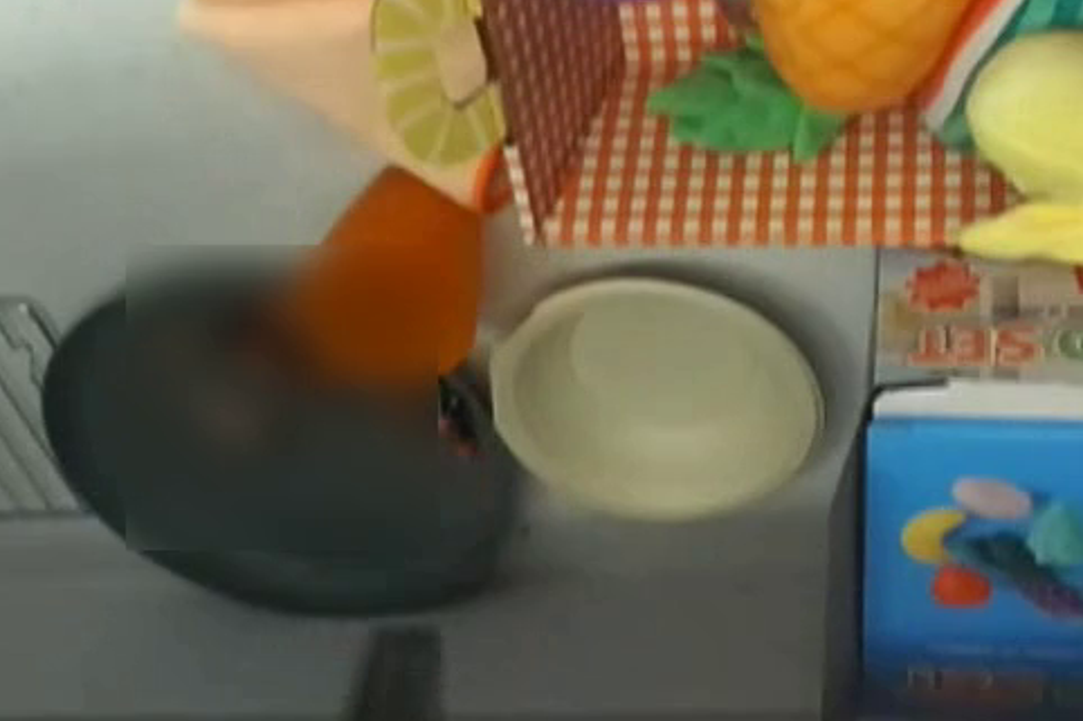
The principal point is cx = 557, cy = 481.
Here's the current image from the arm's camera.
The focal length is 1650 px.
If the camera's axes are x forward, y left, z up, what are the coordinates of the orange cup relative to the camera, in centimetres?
(72.1, 7.0, 8.5)
